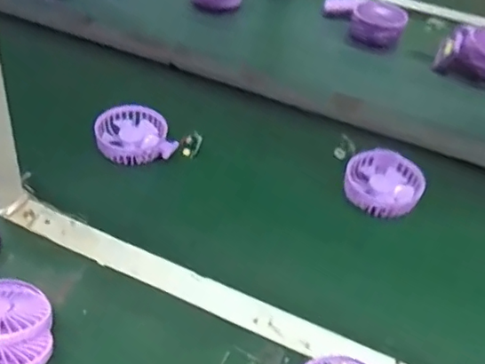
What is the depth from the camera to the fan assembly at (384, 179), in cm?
68.9
